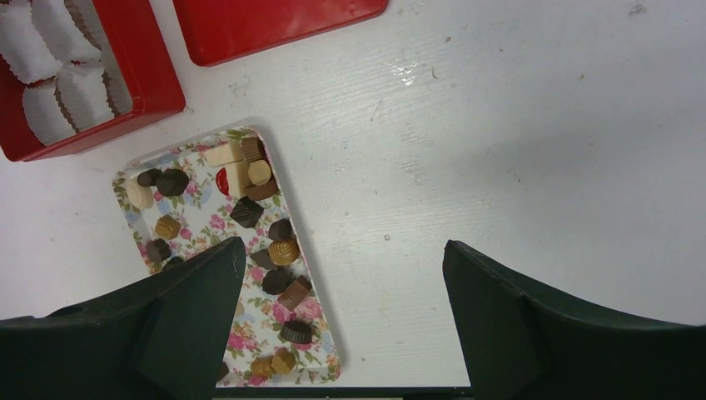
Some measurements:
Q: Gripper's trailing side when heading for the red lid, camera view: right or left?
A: right
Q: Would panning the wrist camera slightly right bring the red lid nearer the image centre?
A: no
